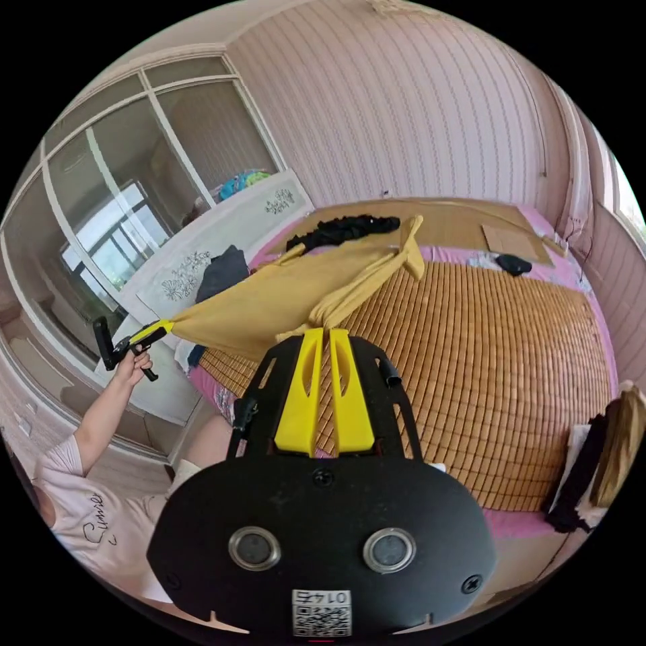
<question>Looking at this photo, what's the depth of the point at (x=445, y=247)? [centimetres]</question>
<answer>76.0</answer>
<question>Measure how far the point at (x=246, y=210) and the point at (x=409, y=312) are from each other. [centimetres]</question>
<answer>149.5</answer>
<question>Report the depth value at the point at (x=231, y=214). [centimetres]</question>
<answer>122.4</answer>
